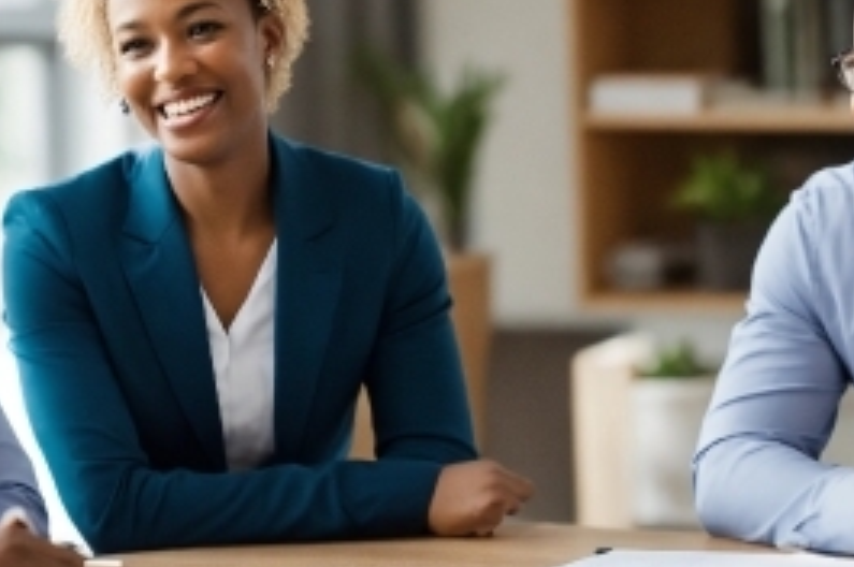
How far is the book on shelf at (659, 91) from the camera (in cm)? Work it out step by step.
Edges: (588, 90), (712, 90)
Actual span ≈ 26.3 cm
Span in pixels = 712 - 588 = 124 px
Focal length ≈ 2720 px
Depth = focal length · actual span / span in pixels = 2720 · 26.3 / 124 = 576.9 cm
